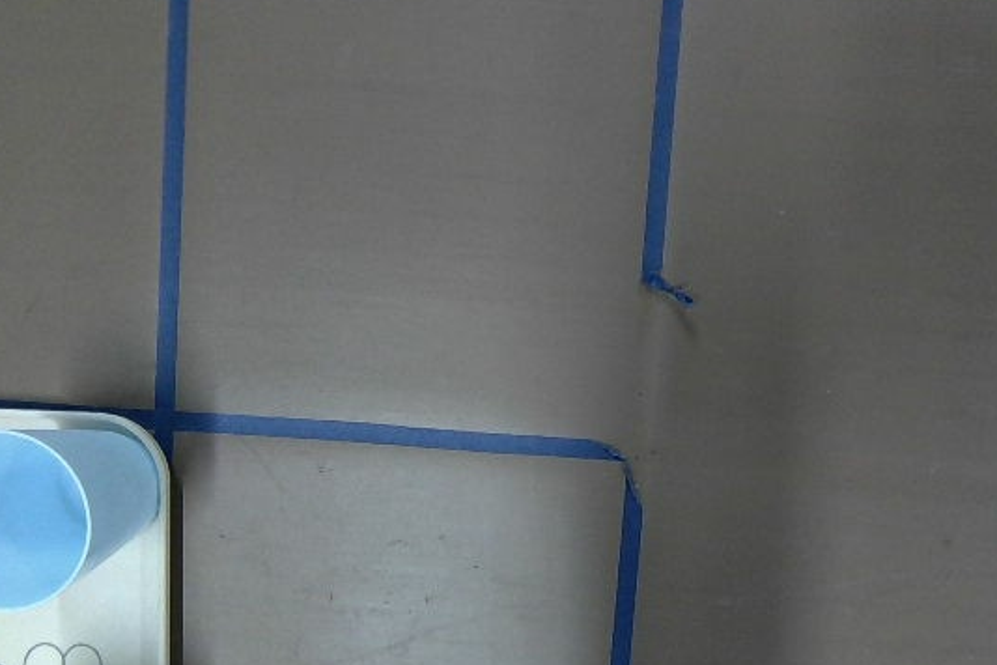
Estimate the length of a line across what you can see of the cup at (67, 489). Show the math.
Actual size ≈ 7.1 cm
Endpoints: (67, 430), (67, 587)
Size in the image = 587 − 430 = 157 px
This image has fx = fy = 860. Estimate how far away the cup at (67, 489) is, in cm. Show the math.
Depth = focal length × actual size / size in the image = 860 × 7.1 / 157 = 38.9 cm
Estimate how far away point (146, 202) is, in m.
0.43
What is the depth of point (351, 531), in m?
0.44
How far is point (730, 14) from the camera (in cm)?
41.9
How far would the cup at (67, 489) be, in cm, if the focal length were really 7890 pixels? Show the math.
Depth = focal length × actual size / size in the image = 7890 × 7.1 / 157 = 356.8 cm
